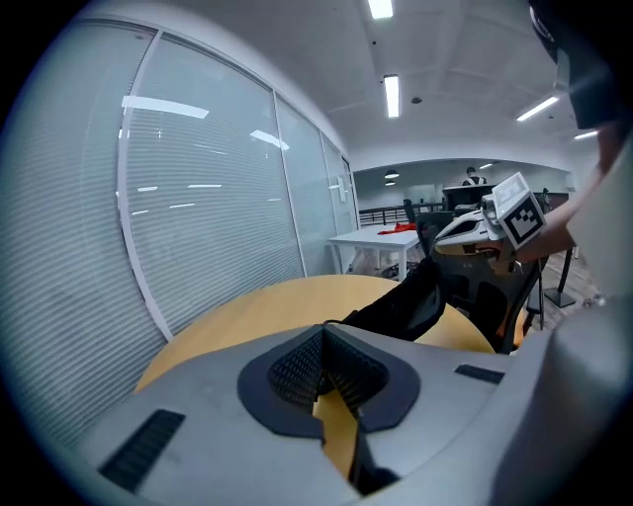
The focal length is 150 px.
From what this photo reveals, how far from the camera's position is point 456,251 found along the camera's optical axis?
20.9cm

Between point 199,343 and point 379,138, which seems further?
point 379,138

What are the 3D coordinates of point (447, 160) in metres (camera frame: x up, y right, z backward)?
(2.335, 3.268, -2.775)

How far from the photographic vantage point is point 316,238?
1680 millimetres

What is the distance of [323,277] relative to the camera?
783mm

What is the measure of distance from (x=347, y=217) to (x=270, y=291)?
2573mm

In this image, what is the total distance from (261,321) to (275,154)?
121.3 centimetres

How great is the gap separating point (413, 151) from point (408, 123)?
0.755 metres

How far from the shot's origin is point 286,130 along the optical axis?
119.9cm

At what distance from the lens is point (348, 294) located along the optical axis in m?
0.570

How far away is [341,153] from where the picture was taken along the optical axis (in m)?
2.988

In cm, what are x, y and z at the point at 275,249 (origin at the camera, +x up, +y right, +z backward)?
(1.3, -32.6, -106.7)

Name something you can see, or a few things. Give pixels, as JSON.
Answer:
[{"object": "bag", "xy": [406, 307]}]

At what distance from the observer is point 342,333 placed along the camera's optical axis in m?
0.090

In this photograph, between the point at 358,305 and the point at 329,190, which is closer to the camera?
the point at 358,305

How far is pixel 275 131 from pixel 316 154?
2.854ft

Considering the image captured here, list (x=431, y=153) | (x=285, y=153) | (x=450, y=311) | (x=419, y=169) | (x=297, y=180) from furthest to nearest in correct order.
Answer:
(x=419, y=169) → (x=431, y=153) → (x=297, y=180) → (x=285, y=153) → (x=450, y=311)

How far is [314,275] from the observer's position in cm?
155.9
